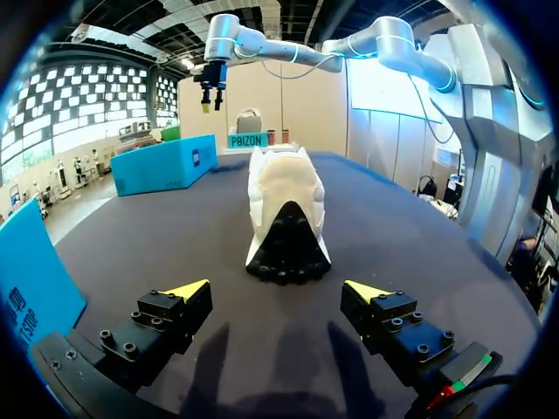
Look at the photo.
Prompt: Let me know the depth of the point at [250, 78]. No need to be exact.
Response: about 1.95m

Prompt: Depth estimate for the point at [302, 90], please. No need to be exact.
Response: about 1.88m

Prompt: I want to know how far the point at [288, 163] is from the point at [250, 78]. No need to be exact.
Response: about 2.53m

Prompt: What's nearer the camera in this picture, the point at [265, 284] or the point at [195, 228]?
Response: the point at [265, 284]

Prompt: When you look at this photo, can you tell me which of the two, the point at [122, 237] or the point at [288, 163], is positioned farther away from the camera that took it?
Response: the point at [122, 237]

